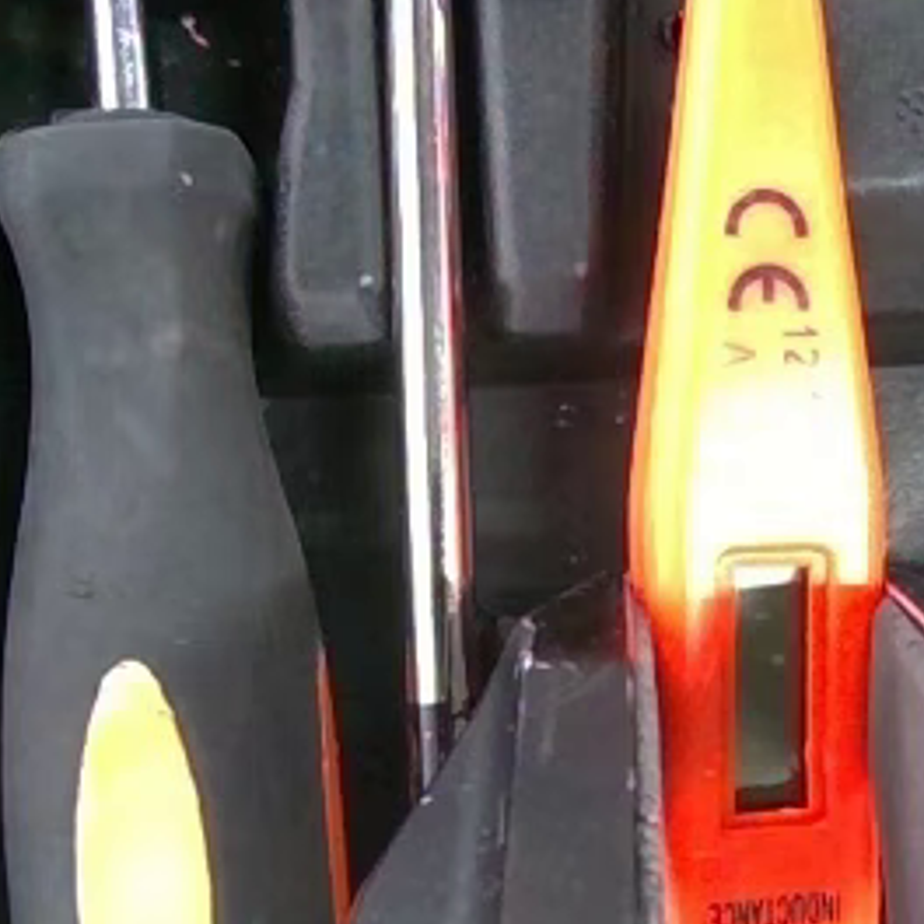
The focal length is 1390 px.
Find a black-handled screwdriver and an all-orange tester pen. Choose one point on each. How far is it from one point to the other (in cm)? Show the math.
Black-handled screwdriver: at (173, 862), depth: about 9.2 cm
All-orange tester pen: at (740, 509), depth: about 8.9 cm
Gap across the image: about 4.4 cm
Depth gap = 9.2 - 8.9 = 0.3 cm
Straight-line distance = sqrt(gap across the image^2 + depth gap^2) = sqrt(4.4^2 + 0.3^2) = 4.4 cm
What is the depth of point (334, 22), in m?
0.101
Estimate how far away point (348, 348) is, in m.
0.101
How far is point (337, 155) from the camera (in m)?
0.101
